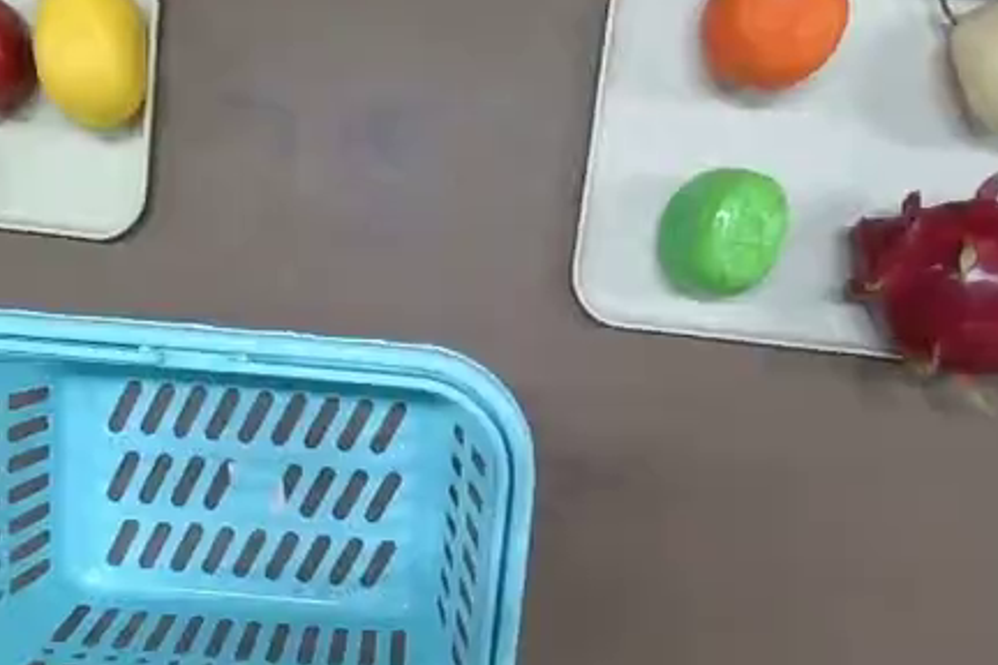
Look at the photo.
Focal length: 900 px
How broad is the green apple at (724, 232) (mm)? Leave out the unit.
74
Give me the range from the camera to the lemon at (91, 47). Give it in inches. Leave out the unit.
19.3
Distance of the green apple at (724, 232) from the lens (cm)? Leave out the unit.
49.2
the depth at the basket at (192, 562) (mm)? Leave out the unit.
612
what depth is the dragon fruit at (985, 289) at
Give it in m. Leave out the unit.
0.476
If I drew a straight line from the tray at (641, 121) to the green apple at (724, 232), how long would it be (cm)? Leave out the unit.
10.0
